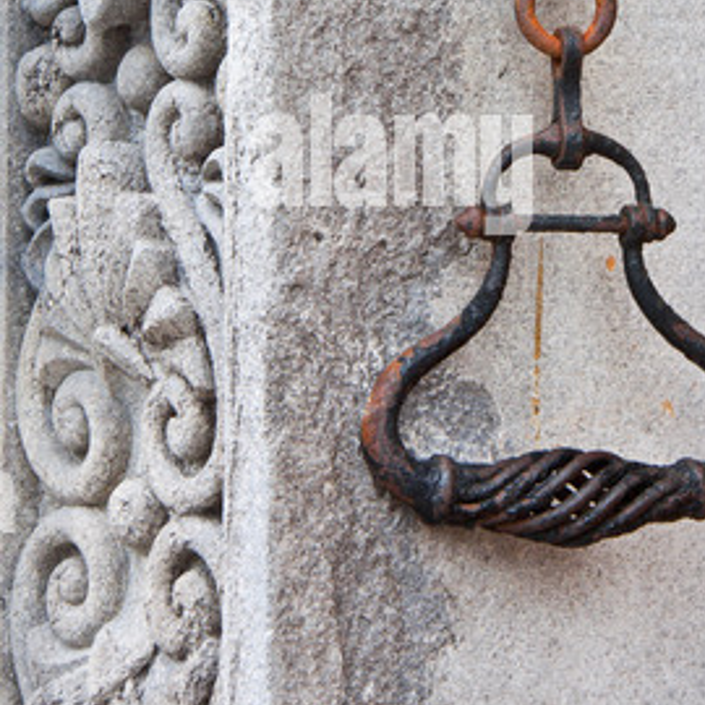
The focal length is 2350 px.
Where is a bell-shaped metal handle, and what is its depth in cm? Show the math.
Pixel: (567, 471)
Endpoints: (489, 528), (672, 225)
Span in the image = √((672 − 489)² + (528 − 225)²) = 354 px
Physical span ≈ 12.5 cm
Depth = focal length × physical span / span in the image = 2350 × 12.5 / 354 = 83.0 cm
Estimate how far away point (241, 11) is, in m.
0.850
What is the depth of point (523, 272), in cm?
87.4
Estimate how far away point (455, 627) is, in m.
0.848
